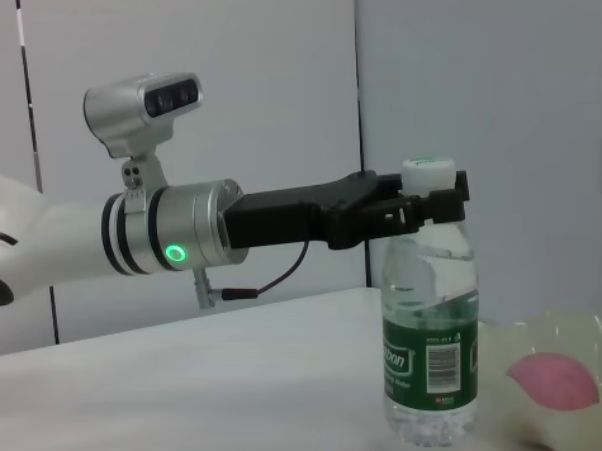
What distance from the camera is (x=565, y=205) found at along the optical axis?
715 millimetres

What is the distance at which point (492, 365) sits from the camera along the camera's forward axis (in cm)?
61.6

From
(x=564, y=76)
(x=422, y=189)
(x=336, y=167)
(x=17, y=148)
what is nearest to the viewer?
(x=422, y=189)

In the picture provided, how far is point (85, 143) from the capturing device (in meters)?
0.88

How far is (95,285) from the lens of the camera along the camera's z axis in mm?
914

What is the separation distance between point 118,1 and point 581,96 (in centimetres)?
50.8

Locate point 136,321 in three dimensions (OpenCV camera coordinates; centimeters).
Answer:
(-20.0, 11.6, 93.9)

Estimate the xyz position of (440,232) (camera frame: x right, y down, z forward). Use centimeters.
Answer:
(8.6, 0.4, 47.4)

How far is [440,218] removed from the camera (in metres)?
0.47

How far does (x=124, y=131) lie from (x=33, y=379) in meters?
0.36

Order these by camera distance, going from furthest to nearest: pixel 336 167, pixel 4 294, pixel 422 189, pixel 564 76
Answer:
pixel 336 167
pixel 564 76
pixel 4 294
pixel 422 189

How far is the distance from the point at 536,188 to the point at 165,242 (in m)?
0.40

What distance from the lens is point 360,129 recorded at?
101.0 cm

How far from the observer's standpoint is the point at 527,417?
512 mm

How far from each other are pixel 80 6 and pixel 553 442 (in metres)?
0.66

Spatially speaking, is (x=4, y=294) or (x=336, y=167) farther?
(x=336, y=167)

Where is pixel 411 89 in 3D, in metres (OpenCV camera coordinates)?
(0.130, -0.161, 0.905)

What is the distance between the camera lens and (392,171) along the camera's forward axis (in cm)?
96.8

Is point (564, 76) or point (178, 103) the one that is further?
point (564, 76)

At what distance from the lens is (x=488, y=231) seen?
2.694ft

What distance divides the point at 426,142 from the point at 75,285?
443mm

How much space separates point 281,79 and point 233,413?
46.2 centimetres
